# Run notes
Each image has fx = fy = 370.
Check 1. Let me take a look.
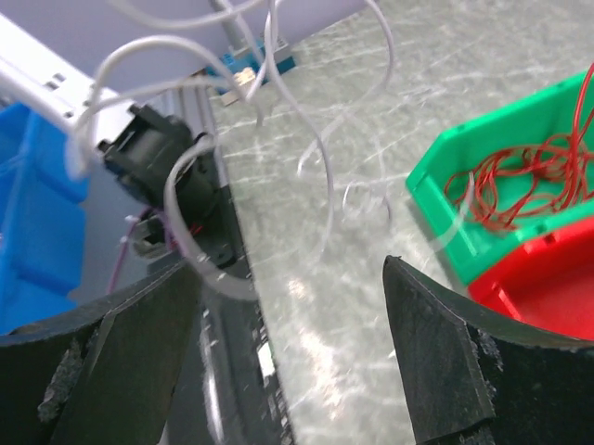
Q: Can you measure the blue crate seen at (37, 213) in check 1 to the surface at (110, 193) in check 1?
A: ~11.2 cm
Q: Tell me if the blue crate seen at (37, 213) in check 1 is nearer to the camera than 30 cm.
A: no
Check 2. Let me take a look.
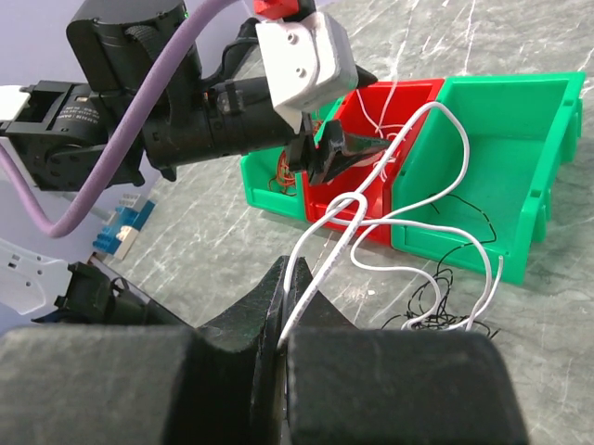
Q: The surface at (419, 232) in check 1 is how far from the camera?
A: ~36.8 cm
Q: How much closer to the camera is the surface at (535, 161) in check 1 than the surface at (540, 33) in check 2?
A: 10.0 cm
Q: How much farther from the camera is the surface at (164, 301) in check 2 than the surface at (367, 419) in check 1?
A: 27.1 cm
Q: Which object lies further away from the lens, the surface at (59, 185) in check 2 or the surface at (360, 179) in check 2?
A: the surface at (360, 179) in check 2
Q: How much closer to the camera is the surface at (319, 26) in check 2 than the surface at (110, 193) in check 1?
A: 35.7 cm
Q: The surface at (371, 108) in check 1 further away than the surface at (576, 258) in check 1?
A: yes
